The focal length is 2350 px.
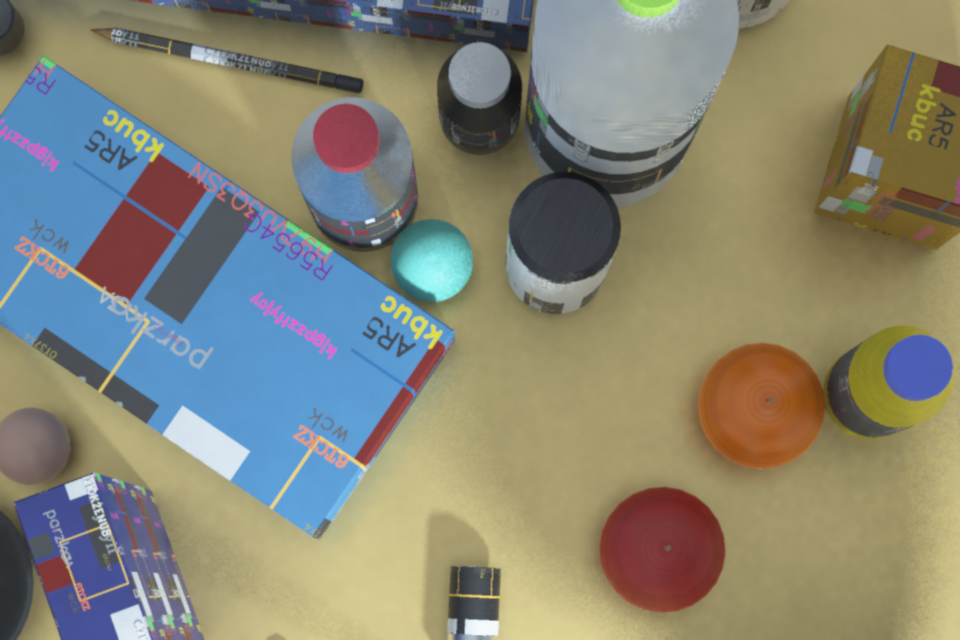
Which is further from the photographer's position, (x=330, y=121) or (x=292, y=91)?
(x=292, y=91)

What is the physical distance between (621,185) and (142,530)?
0.291 meters

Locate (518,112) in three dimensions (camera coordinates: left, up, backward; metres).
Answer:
(-0.020, 0.106, -1.198)

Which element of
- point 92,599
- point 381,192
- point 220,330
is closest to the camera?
point 92,599

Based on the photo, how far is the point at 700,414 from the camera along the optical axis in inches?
47.02

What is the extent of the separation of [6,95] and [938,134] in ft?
1.601

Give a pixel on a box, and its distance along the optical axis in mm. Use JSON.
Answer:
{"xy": [200, 303], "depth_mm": 1186}

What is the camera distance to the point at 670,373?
4.034 feet

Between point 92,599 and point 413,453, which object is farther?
point 413,453

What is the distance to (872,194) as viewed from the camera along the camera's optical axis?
1.151 m

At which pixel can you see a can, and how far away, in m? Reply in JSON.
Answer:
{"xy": [561, 241], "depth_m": 1.102}

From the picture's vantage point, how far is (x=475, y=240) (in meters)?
1.238

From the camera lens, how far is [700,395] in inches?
47.03

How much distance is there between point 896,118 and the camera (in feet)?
3.686

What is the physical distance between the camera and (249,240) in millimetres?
1189

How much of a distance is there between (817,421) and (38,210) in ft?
1.340

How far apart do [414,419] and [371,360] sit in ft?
0.191

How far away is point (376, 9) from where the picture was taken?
1.199 metres

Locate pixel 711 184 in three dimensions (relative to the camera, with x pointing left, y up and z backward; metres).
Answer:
(-0.122, 0.072, -1.241)
